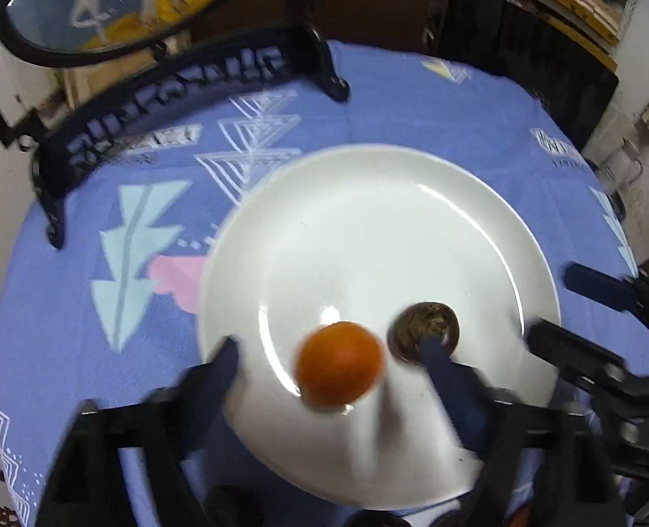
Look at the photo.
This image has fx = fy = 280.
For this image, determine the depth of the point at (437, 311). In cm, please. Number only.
16
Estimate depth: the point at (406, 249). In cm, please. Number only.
20
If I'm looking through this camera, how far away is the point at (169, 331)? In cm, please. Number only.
17
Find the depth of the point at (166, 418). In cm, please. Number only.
6
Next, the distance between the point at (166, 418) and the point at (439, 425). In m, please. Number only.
0.16
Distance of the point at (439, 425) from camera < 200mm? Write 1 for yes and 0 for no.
1
